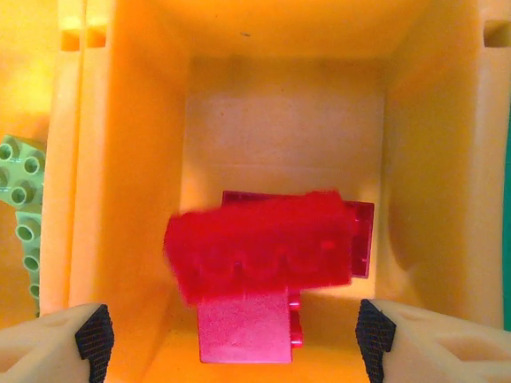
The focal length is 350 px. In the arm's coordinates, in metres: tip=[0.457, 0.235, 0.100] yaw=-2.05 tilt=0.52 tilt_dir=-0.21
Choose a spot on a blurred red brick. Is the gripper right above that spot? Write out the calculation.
Blurred red brick: pixel (259, 253)
Where the gripper would land: (246, 292)
Gap right in the picture ≈ 0.004 m
Gap up in the picture ≈ 0.013 m
Picture right, in the arm's axes = (cos(yaw), sin(yaw)) = (cos(-2.05), sin(-2.05)) = (-0.461, -0.887)
Picture up, in the arm's axes = (-sin(yaw), cos(yaw)) = (0.887, -0.461)
Move = gap right * picture right + gap up * picture up = 0.004 * (-0.461, -0.887) + 0.013 * (0.887, -0.461) = (0.010, -0.010) m
New position = tip + move = (0.457, 0.235) + (0.010, -0.010) = (0.467, 0.225) m
Length of the move = sqrt(0.010^2 + (-0.010)^2) = 0.014 m
Lined up (within 0.02 m)? 0.014 < 0.02, so yes
